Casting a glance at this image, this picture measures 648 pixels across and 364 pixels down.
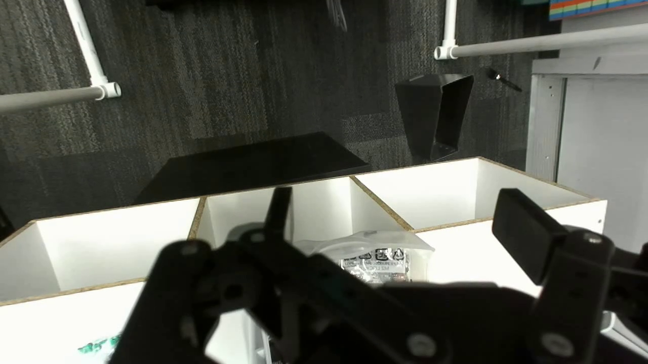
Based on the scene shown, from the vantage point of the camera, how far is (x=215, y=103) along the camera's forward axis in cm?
113.8

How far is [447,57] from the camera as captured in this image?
1.219m

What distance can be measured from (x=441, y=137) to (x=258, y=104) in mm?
600

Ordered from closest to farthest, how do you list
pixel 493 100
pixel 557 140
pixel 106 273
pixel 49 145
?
pixel 106 273
pixel 49 145
pixel 493 100
pixel 557 140

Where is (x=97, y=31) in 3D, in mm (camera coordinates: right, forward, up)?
(-629, 1026, 423)

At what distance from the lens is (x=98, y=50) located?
3.409 feet

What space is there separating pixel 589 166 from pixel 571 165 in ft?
0.239

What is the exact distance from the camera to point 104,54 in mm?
1044

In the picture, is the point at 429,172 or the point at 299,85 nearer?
the point at 429,172

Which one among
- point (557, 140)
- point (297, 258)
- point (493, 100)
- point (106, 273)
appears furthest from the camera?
point (557, 140)

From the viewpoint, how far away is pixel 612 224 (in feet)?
4.270

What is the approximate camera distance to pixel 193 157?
1.125 metres

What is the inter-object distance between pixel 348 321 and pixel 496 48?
1122 millimetres

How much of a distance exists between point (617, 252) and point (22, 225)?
143.2cm

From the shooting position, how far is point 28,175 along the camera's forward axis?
1.090 meters

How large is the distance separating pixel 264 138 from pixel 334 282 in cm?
114.1

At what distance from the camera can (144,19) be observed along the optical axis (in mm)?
1041

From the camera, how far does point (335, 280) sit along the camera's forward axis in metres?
0.087

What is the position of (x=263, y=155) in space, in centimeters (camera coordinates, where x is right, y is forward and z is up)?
(-17.2, 103.0, 7.9)

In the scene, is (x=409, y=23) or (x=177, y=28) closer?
(x=177, y=28)

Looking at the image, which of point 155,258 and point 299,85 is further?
point 299,85

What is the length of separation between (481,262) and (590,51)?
38.81 inches

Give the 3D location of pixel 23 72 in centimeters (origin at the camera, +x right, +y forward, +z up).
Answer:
(-82.6, 101.7, 30.7)
